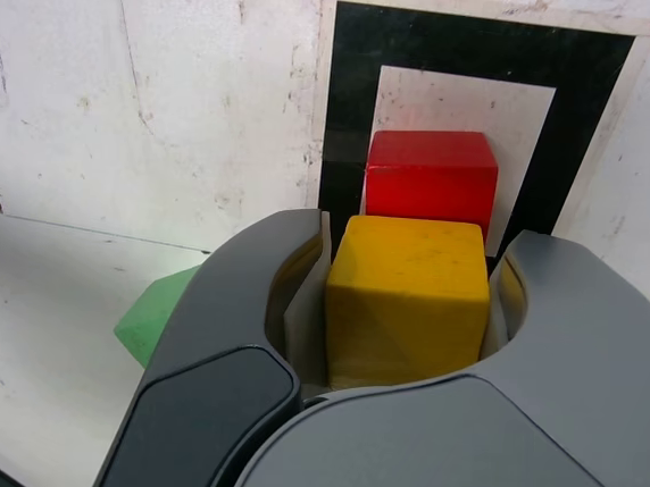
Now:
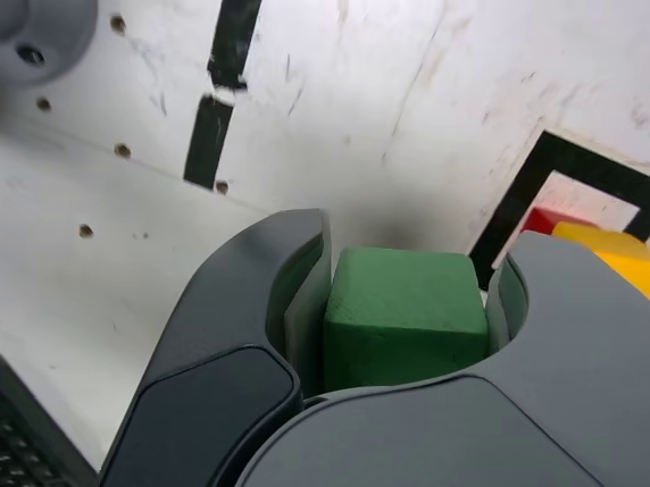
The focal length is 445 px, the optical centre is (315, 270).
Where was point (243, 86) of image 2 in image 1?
out of view
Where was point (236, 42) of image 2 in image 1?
out of view
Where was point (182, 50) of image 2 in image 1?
out of view
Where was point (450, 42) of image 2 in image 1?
out of view
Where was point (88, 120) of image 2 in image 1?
out of view
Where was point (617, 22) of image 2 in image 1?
out of view
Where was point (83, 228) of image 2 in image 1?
out of view
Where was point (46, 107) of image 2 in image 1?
out of view
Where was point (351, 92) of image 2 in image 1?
[54, 39]
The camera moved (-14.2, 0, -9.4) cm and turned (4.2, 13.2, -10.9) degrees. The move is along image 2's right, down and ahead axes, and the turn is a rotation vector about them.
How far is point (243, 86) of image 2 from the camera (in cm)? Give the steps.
Same point in image 1: out of view, so can't triangulate
Depth by eye ≈ 24.9 cm
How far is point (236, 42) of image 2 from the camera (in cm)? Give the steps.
Same point in image 1: out of view, so can't triangulate
Depth by eye ≈ 23.8 cm
